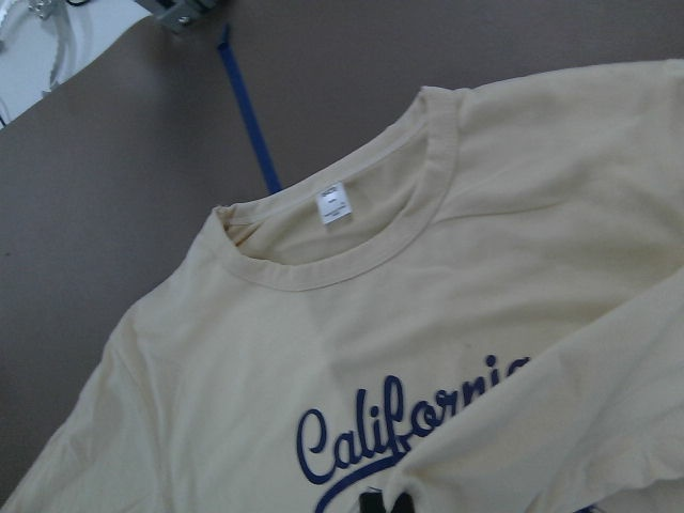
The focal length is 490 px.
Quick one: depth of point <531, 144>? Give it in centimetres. I'd estimate 29.1 centimetres.
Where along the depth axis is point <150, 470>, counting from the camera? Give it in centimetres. Somewhere near 38.2 centimetres.
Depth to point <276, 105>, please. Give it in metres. Depth: 0.358 metres.
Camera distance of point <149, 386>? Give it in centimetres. Looks like 38.8 centimetres.
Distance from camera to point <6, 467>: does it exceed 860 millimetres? No
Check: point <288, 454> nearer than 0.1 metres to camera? No
